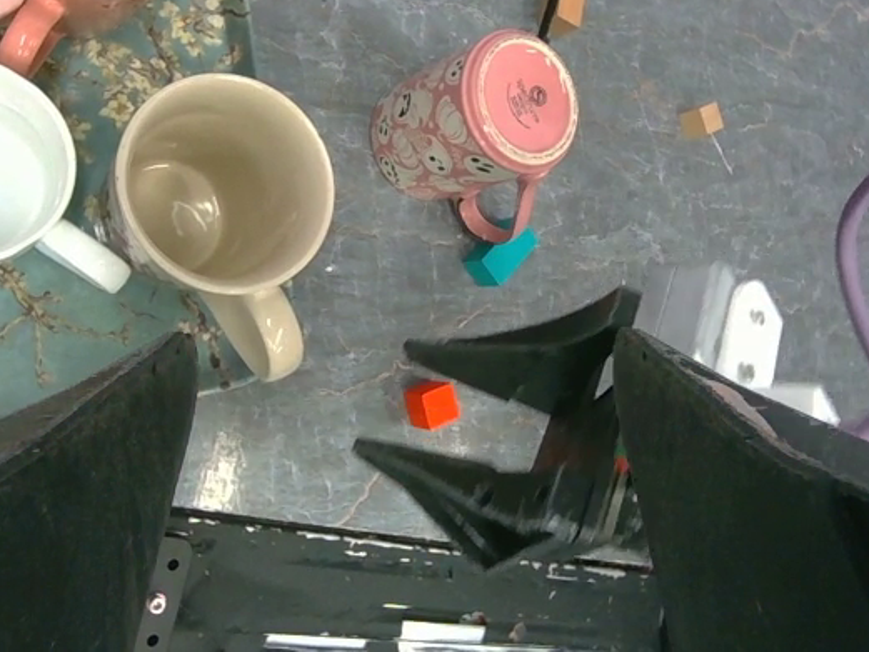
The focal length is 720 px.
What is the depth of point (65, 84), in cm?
39.6
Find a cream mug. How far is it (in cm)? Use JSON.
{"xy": [221, 194], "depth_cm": 41.2}
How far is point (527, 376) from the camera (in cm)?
32.1
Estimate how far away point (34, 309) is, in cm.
38.0
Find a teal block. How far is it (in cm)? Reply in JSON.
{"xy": [491, 264], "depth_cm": 51.0}
